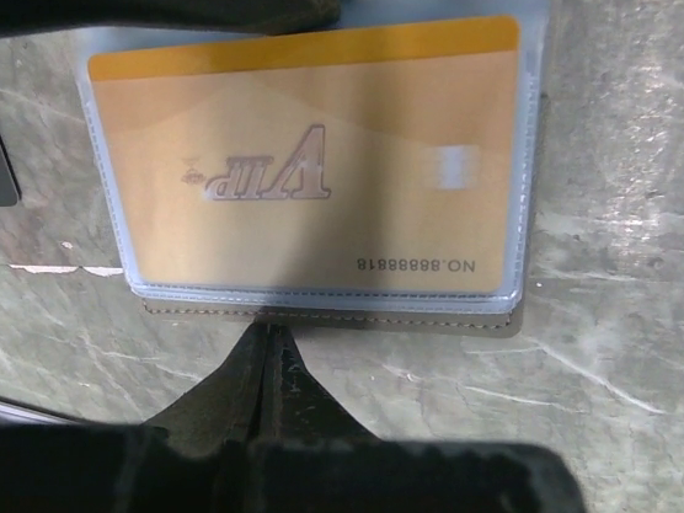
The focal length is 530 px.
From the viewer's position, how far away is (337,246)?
0.385 ft

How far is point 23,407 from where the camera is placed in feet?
0.63

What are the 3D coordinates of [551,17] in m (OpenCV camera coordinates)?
(0.039, -0.044, 0.104)

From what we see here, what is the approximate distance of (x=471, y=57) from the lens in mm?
98

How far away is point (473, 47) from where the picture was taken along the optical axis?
0.10m

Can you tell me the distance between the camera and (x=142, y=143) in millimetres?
113

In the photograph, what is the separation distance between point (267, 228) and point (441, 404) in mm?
78

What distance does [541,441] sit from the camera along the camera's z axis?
0.16 metres

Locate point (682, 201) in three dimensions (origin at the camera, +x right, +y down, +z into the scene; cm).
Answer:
(7.1, -1.1, 11.7)

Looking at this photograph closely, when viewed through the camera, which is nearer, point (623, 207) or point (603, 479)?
point (623, 207)

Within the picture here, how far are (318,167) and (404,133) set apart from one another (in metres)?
0.02

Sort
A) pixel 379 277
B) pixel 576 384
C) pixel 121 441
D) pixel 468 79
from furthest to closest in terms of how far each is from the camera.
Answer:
pixel 576 384 → pixel 379 277 → pixel 468 79 → pixel 121 441

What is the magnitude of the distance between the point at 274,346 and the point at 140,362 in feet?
0.24

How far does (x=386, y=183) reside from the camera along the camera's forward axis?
0.359 ft

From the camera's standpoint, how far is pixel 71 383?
181 mm

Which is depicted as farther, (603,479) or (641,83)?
(603,479)

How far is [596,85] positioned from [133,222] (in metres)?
0.10

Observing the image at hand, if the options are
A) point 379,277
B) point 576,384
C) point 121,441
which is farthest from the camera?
point 576,384

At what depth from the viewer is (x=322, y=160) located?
10.9 cm

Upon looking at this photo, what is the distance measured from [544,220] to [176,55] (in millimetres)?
87

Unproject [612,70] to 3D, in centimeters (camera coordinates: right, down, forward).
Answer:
(5.1, -3.5, 10.7)

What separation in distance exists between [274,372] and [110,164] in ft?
0.20

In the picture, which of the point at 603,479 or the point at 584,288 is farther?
the point at 603,479
